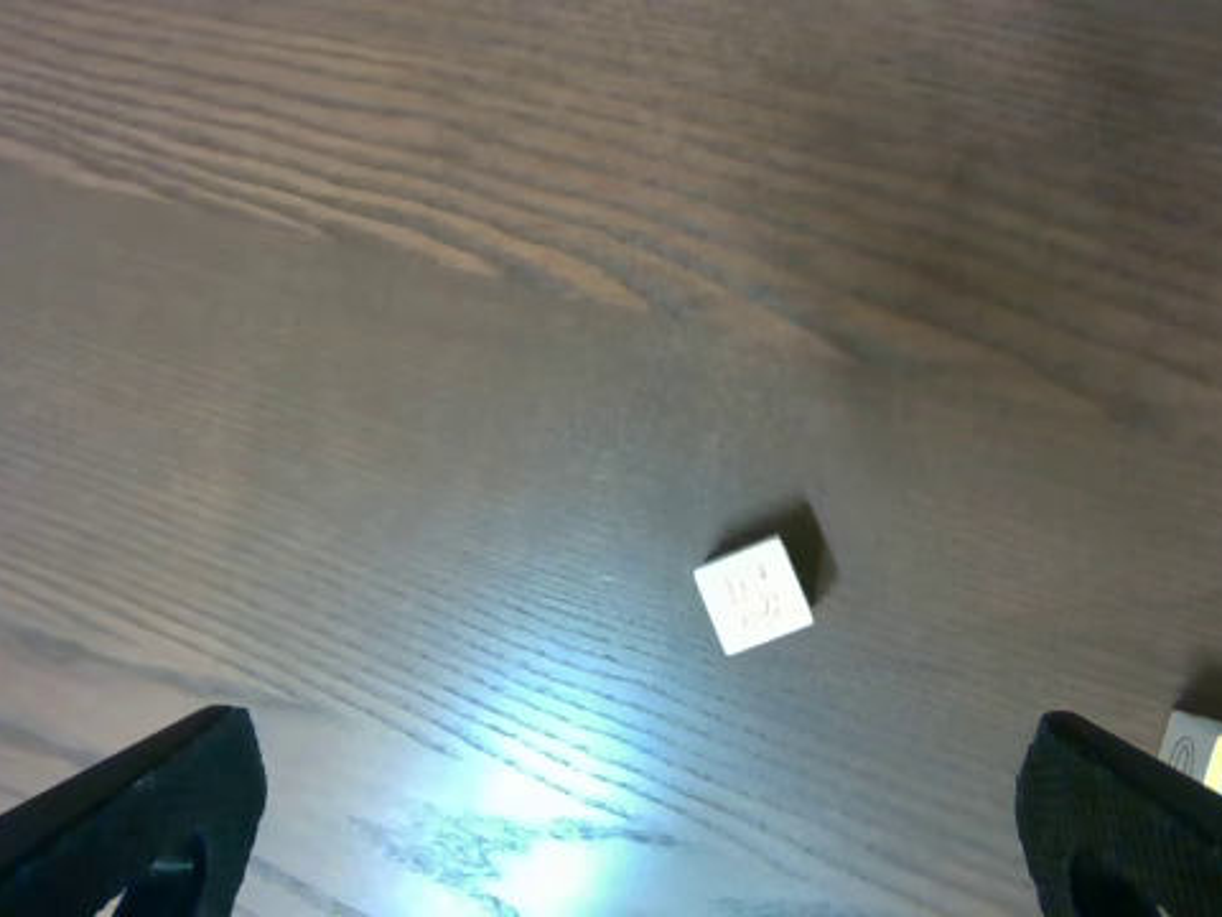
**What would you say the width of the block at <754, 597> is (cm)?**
3.0 cm

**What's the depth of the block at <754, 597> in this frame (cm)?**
27.0 cm

